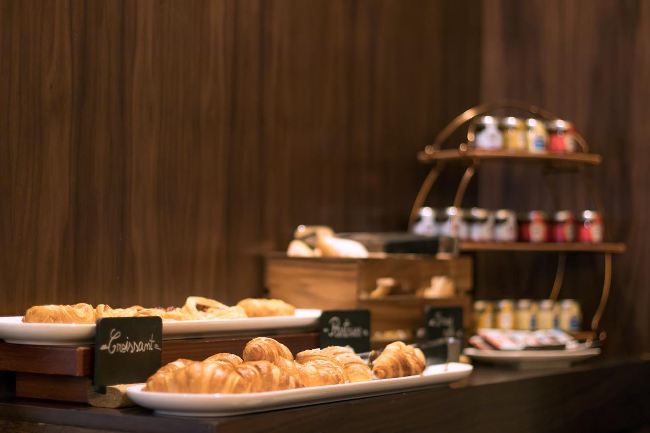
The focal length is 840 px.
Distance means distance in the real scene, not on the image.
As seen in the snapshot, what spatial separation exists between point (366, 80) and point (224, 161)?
69 centimetres

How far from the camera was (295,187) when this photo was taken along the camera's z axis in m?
2.36

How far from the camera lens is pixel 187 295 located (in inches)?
79.5

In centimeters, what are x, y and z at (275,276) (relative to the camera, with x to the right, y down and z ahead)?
(-13, 16, 220)

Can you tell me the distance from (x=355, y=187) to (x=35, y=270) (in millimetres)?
1139

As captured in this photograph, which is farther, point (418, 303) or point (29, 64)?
point (418, 303)

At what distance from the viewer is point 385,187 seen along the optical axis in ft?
8.82

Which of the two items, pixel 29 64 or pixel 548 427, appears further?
pixel 548 427

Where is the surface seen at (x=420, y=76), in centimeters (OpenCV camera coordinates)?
(32, -47, 284)

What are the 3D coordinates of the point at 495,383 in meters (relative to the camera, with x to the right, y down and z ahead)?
(0.39, 0.38, 1.91)

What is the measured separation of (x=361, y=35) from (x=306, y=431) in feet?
5.05

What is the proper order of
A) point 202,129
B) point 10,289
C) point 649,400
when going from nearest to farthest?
1. point 10,289
2. point 202,129
3. point 649,400

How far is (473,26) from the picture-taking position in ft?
10.2

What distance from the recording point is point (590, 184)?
2803 millimetres

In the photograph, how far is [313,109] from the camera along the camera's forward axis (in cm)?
242

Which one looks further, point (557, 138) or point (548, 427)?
point (557, 138)

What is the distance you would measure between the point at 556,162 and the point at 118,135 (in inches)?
63.4

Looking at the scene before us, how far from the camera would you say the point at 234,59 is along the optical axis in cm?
217

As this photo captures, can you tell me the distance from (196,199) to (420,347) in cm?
65

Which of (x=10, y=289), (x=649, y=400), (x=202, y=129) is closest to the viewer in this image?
(x=10, y=289)

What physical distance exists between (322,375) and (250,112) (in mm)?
963

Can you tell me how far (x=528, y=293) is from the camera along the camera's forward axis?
3066mm

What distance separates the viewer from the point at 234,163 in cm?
215
